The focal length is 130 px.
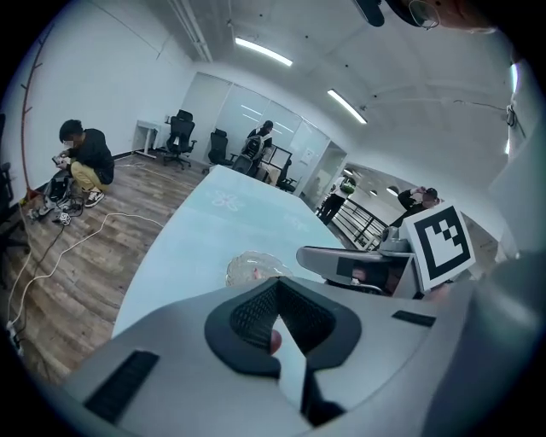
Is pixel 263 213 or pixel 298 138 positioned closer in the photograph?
pixel 263 213

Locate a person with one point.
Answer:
(84,162)

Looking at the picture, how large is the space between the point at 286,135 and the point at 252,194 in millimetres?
3378

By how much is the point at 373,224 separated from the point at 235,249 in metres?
4.01

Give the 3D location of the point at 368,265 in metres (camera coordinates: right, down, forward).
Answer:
(0.094, 0.049, 0.105)

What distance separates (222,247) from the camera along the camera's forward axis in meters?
0.30

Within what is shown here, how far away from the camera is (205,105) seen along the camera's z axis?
2353 mm

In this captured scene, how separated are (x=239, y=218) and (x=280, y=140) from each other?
11.742 ft

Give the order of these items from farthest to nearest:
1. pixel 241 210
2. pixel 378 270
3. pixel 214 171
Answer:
1. pixel 214 171
2. pixel 241 210
3. pixel 378 270

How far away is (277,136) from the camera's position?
3235 millimetres

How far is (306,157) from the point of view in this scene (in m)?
3.74

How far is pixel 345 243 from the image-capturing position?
3.12 metres

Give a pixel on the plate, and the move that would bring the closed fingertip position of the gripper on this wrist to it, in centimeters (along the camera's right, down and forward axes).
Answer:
(242, 259), offset (-7.6, 4.2, 15.8)

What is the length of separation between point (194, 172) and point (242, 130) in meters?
1.65

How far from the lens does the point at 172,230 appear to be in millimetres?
259

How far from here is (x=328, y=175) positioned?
4.48 meters

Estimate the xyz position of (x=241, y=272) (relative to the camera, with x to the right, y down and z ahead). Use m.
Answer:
(-0.064, 0.113, 0.241)

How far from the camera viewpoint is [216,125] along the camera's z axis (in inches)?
105.27

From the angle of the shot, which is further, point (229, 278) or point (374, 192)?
point (374, 192)
